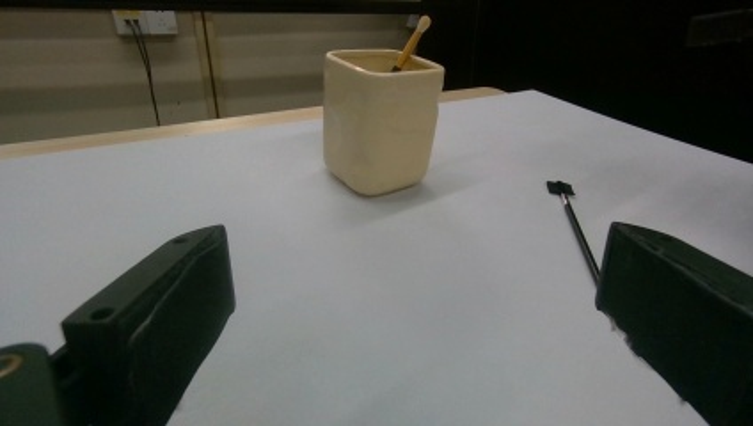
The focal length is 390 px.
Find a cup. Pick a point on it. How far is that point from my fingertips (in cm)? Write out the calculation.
Where the fingertips would meet: at (410, 238), depth ≈ 11.4 cm
Cup: at (382, 119), depth ≈ 30.0 cm
Forward = object depth − fingertip depth = 30.0 − 11.4 = 18.6 cm
Right of the fingertips ≈ -0.5 cm
Down from the fingertips ≈ -8.0 cm
Straight-line distance = √(forward² + right² + down²) = √(18.6² + (-0.5)² + (-8.0)²) = 20.3 cm
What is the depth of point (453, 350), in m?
0.217
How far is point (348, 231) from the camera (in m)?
0.304
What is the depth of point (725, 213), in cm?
37.9
